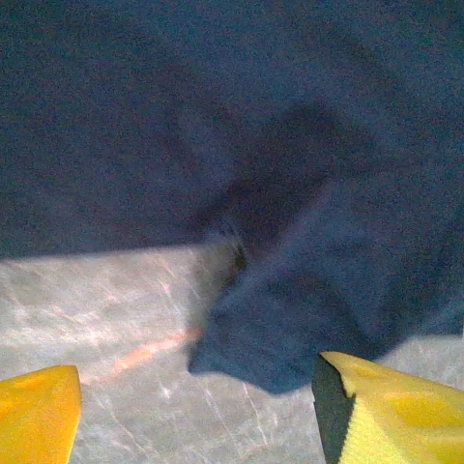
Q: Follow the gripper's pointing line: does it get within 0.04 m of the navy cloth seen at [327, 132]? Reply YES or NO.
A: NO
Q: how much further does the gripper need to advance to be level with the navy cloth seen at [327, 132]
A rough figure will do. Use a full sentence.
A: In the gripper's forward direction, the gap from the tips to the navy cloth seen at [327, 132] measures 0.11 m.
